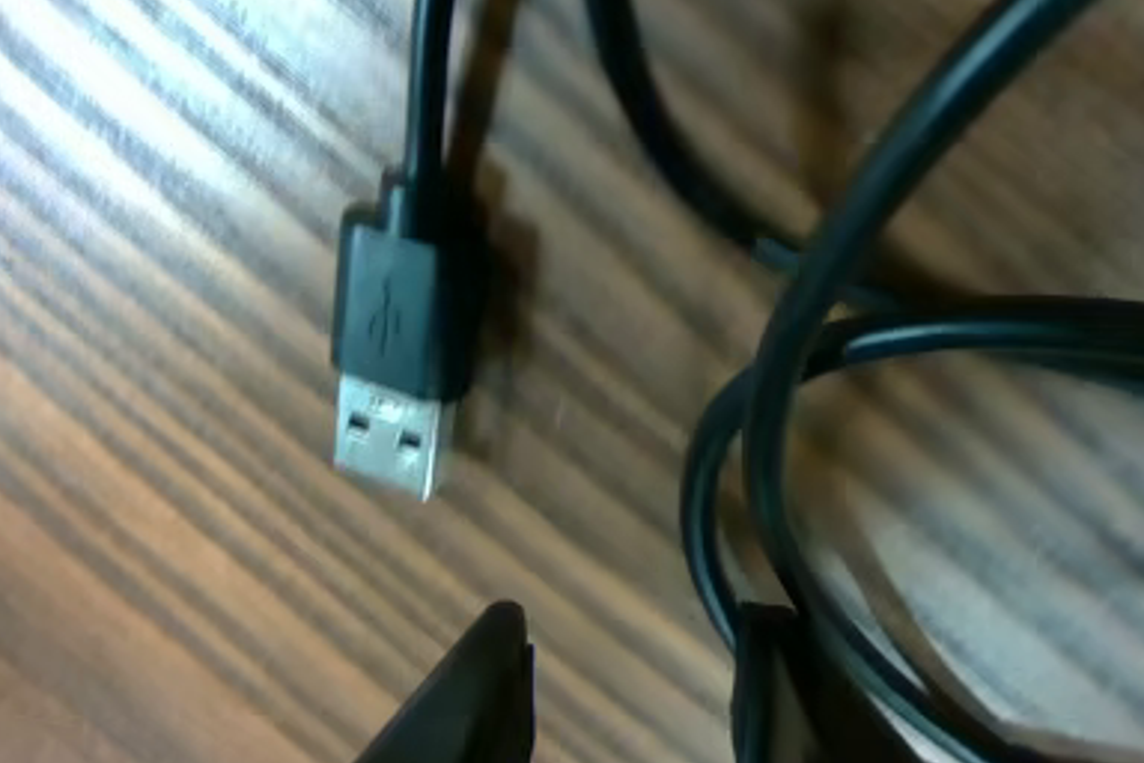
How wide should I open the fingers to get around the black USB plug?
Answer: about 1.5 cm
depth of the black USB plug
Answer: about 9.3 cm
